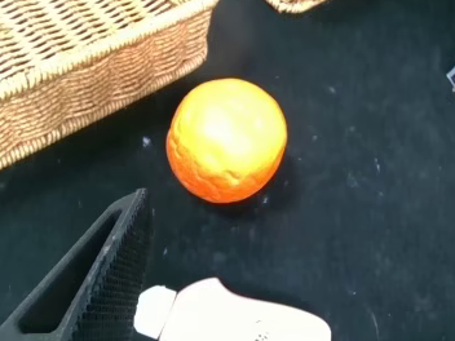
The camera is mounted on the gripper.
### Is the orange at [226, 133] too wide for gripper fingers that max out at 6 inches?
no

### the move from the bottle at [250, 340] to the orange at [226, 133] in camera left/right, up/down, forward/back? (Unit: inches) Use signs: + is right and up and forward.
-0.5, +4.5, -0.1

